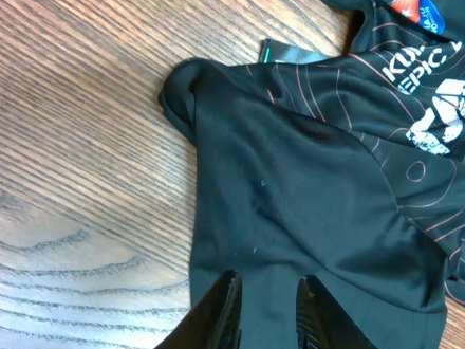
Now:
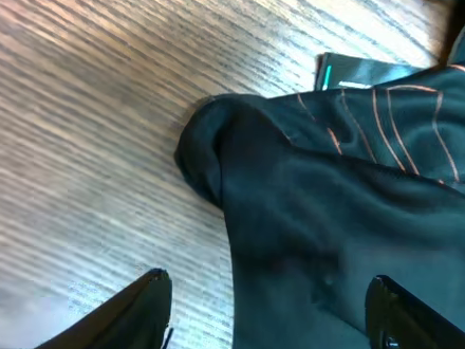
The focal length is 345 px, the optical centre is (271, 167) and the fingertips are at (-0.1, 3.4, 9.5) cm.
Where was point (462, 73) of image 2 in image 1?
[356, 60]
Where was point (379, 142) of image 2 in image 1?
[300, 99]
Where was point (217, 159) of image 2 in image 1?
[192, 95]
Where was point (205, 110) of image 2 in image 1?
[182, 66]
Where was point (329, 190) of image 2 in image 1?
[266, 122]
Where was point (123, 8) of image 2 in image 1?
out of view
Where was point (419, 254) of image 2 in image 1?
[325, 174]
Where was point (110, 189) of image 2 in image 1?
[105, 123]
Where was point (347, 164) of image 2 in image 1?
[279, 109]
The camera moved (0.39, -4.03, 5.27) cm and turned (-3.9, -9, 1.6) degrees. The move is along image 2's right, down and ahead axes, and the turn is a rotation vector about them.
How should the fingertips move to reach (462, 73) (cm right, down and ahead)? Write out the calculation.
Same point in image 1: (356, 60)
Lens distortion: small
With the camera's turn undone = (356, 60) rotated by (3.9, 9, -1.6) degrees = (416, 24)
Disparity in y = 24 - 73 = -49 px
Pixels from centre = 24 - 167 = -143 px
Depth = (focal length × move down - pixels from centre × move ahead) / disparity = (345 × (-4.03) - (-143) × 5.27) / (-49) = (-1390.35 - (-753.61)) / (-49) = -636.74 / (-49) = 13.0 cm
Right of the camera = (x - centre x) × depth / focal length = (462 - 271) × 13.0 / 345 = 7.2 cm
Down from the camera = (y - centre y) × depth / focal length = (73 - 167) × 13.0 / 345 = -3.5 cm
Offset = (right, down, depth) - fingertips = (7.2, -3.5, 13.0) - (-0.1, 3.4, 9.5) = (7.3, -6.9, 3.5) cm
Between the fingers? no
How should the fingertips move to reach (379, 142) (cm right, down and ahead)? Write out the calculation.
Same point in image 1: (300, 99)
Lens distortion: small
With the camera's turn undone = (300, 99) rotated by (3.9, 9, -1.6) degrees = (354, 70)
Disparity in y = 70 - 142 = -72 px
Pixels from centre = 70 - 167 = -97 px
Depth = (focal length × move down - pixels from centre × move ahead) / disparity = (345 × (-4.03) - (-97) × 5.27) / (-72) = (-1390.35 - (-511.19)) / (-72) = -879.16 / (-72) = 12.2 cm
Right of the camera = (x - centre x) × depth / focal length = (379 - 271) × 12.2 / 345 = 3.8 cm
Down from the camera = (y - centre y) × depth / focal length = (142 - 167) × 12.2 / 345 = -0.9 cm
Offset = (right, down, depth) - fingertips = (3.8, -0.9, 12.2) - (-0.1, 3.4, 9.5) = (3.9, -4.3, 2.7) cm
Between the fingers? no
